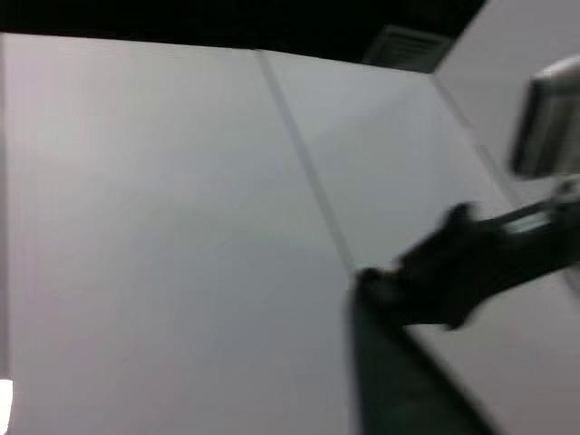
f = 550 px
The scene depth at point (143,236) is 23.4 in.
The distance from the camera to point (340,259) is 26.5 in.
The image puts point (190,101) at a depth of 30.0 in.
Judging by eye, point (39,140) is 24.8 in from the camera.
